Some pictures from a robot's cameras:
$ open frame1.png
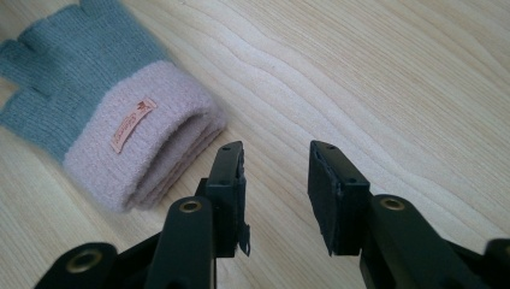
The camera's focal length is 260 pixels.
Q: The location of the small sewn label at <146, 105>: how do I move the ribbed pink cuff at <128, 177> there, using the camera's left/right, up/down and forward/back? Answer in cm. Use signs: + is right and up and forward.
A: [0.6, 3.7, 0.7]
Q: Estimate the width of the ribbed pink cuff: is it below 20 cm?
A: Yes.
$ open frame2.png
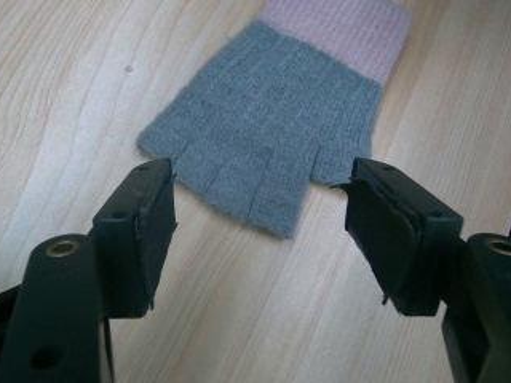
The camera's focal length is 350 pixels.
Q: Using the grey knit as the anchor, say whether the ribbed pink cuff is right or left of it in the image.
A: right
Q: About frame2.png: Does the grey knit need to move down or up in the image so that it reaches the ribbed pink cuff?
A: up
